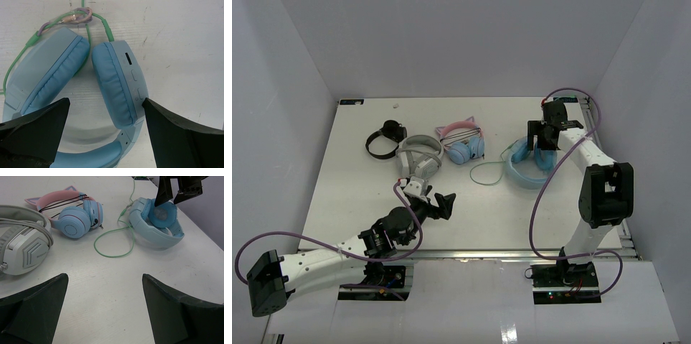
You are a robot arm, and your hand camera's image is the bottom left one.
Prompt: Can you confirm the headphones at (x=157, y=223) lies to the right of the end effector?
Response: yes

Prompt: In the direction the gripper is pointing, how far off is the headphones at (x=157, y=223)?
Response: 13.6 inches

